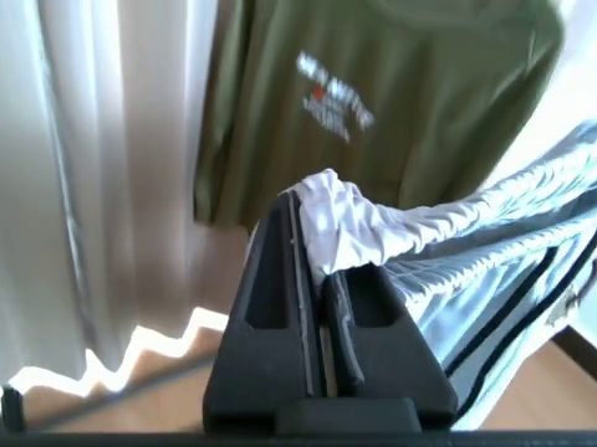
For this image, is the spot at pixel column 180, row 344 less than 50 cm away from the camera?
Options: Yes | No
No
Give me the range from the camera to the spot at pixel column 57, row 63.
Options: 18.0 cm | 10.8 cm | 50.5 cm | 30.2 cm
50.5 cm
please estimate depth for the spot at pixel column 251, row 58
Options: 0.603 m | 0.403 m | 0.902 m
0.603 m
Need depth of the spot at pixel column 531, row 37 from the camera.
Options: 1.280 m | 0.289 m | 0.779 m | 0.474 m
0.474 m
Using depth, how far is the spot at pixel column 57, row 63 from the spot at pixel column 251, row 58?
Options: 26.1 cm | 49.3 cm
26.1 cm
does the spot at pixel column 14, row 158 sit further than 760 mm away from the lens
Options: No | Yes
No
